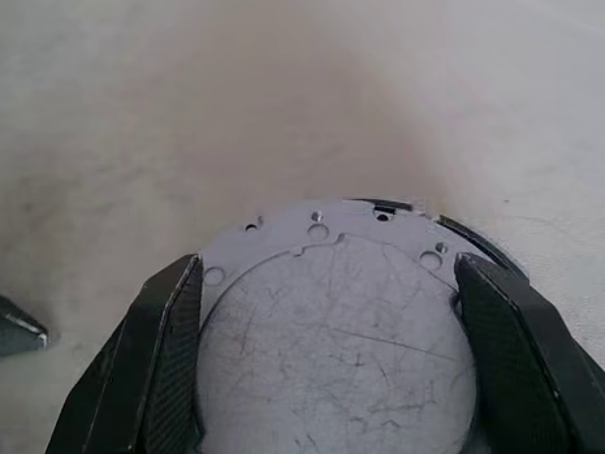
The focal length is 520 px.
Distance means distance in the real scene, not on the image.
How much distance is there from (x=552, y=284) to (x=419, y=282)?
0.048 m

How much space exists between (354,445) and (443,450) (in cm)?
1.4

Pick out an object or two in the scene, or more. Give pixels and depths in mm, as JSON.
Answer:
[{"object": "flat pale lid", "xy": [337, 340], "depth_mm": 95}]

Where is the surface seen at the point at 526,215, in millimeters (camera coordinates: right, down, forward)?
(60, -3, 142)

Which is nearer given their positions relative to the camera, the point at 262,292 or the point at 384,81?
the point at 262,292

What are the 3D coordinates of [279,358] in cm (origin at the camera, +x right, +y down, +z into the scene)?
(-0.4, 2.4, 9.4)

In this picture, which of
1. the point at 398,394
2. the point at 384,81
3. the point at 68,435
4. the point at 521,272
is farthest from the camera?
the point at 384,81

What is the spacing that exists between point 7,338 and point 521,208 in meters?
0.141

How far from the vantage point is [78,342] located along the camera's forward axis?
136 mm

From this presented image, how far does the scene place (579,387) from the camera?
69 millimetres

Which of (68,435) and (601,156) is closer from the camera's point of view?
(68,435)

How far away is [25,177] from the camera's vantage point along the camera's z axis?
0.175m

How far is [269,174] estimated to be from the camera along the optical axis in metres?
0.160

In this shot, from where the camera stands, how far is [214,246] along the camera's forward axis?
0.109 metres

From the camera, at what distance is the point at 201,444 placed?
0.086m

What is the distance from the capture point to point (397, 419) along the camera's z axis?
0.087 metres

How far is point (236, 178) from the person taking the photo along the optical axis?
161 millimetres

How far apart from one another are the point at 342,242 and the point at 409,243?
1.3cm
